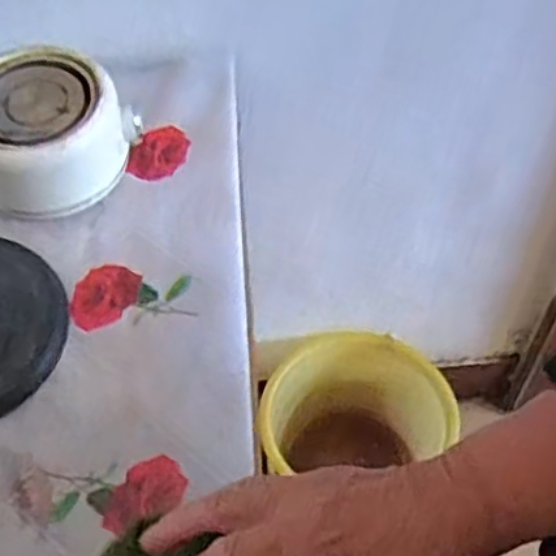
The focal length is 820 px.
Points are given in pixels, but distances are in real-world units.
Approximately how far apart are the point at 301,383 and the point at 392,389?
0.125 metres

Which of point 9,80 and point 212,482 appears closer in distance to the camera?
point 212,482

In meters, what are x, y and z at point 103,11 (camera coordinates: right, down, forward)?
(-0.146, -0.222, 0.699)

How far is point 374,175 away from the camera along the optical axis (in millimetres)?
890

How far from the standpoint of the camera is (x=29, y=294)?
555mm

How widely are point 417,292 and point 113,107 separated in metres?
0.515

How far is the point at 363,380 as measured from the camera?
113.3cm

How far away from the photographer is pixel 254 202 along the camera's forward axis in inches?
34.90

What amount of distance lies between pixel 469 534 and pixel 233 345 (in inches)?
10.38

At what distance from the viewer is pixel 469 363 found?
1.178 metres

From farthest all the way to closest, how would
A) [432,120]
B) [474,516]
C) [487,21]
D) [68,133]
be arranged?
[432,120], [487,21], [68,133], [474,516]

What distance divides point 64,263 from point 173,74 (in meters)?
0.198

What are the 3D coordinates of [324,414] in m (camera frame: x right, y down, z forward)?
(0.067, 0.196, 1.172)

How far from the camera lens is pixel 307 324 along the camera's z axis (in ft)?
3.378

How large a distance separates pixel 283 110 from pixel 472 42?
0.187 m

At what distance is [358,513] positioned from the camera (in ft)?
1.067

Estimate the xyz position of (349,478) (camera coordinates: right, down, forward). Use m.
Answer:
(0.030, 0.084, 0.341)

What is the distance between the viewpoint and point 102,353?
0.553 m

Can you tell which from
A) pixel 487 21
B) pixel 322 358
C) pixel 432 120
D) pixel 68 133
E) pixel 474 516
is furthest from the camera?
pixel 322 358

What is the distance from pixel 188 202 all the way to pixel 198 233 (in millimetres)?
32

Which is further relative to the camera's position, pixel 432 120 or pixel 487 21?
pixel 432 120

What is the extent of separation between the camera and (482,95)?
848 mm

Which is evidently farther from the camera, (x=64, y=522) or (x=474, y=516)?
(x=64, y=522)
